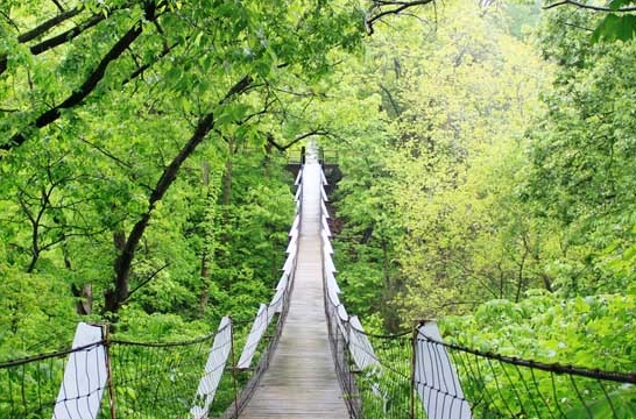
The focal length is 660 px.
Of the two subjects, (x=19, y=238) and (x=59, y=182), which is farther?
(x=19, y=238)

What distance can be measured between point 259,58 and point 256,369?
5.50 m

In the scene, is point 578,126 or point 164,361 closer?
point 164,361

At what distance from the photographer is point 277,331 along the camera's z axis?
11.4 m

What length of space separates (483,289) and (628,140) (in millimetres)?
9208

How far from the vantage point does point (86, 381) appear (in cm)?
262

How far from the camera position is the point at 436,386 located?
2.81 m

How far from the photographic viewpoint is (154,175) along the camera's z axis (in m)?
10.5

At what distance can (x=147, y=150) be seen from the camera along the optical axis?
29.3ft

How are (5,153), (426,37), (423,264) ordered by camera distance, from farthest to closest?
1. (426,37)
2. (423,264)
3. (5,153)

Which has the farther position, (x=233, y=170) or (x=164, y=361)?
(x=233, y=170)

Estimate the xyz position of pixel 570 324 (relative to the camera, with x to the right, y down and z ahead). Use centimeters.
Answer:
(163, 74, 429)

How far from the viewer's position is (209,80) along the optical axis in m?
4.52

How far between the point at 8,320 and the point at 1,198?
138 centimetres

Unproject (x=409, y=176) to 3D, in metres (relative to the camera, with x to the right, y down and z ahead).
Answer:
(2.66, -0.96, 19.45)

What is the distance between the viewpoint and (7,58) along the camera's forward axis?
217 inches

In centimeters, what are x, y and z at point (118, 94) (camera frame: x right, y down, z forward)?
(-237, -135, 789)

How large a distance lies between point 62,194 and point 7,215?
757 millimetres

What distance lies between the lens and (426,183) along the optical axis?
18.9m

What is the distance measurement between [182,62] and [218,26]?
350 millimetres

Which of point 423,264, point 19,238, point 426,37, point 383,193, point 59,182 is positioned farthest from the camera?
point 426,37

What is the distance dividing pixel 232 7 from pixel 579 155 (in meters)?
7.59

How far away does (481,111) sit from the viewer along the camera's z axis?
22858mm
